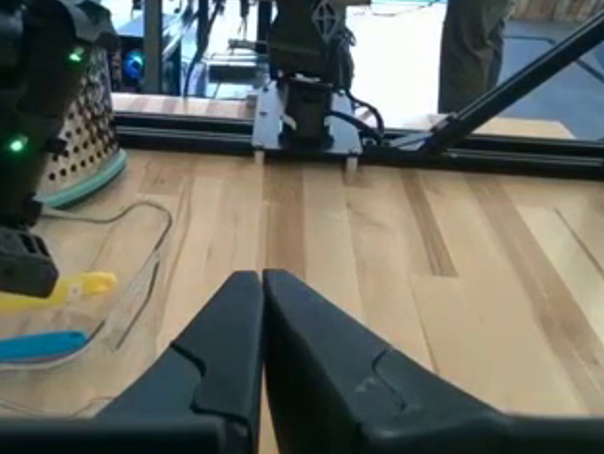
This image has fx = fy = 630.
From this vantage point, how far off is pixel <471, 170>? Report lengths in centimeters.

74.9 centimeters or so.

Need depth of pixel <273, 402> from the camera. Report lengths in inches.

Roughly 3.7 inches.

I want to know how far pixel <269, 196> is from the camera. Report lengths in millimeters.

Maybe 659 millimeters.

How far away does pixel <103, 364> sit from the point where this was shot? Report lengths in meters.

0.426 meters, roughly.

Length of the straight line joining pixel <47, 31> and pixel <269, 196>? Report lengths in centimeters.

I get 36.6 centimeters.

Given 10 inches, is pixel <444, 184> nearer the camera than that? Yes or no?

No

